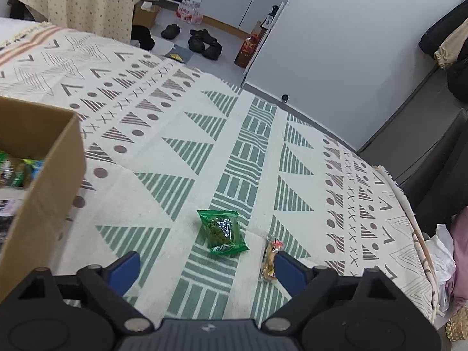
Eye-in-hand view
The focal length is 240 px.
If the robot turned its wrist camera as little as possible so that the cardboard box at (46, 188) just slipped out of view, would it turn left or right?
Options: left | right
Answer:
right
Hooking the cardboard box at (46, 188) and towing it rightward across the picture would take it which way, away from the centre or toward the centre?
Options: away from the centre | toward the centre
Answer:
toward the centre
